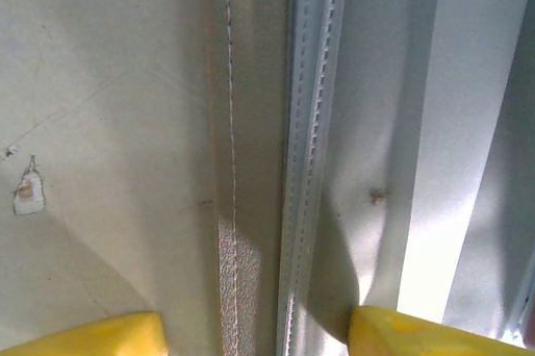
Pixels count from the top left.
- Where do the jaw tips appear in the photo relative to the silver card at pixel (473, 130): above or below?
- below
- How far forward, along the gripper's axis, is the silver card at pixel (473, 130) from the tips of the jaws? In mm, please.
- 11 millimeters
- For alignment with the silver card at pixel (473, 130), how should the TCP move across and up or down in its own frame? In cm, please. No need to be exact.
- 5 centimeters right and 4 centimeters up
